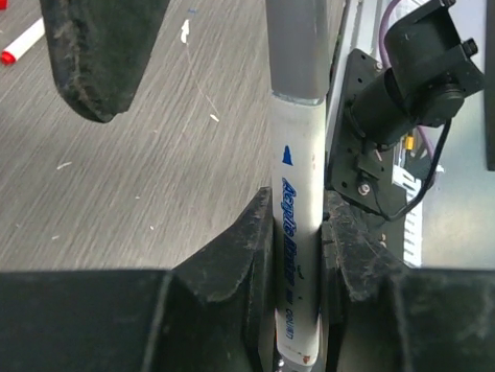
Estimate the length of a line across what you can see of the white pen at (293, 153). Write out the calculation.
True span ≈ 1.2 cm
Edges: (272, 154), (324, 152)
Span in the image = √((324 - 272)² + (154 - 152)²) = 52 px
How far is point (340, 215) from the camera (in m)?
0.112
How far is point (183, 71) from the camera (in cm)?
38.4
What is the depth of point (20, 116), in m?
0.294
